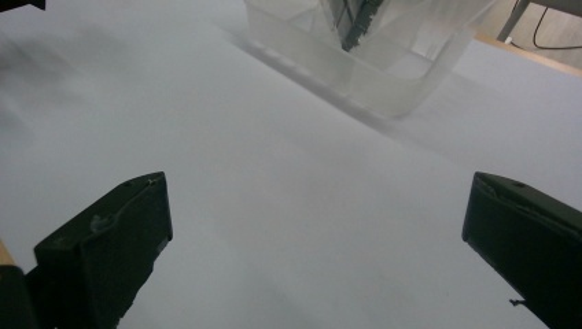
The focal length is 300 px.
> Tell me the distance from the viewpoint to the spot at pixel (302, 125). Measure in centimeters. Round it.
Roughly 29 centimeters from the viewpoint.
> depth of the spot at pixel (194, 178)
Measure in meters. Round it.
Looks like 0.25 meters.
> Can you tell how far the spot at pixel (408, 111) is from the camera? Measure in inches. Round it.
Estimated at 11 inches.
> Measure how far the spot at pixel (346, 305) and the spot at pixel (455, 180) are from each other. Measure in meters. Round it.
They're about 0.14 meters apart.
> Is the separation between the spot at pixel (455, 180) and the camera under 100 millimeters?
No.
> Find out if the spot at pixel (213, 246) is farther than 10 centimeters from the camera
Yes.
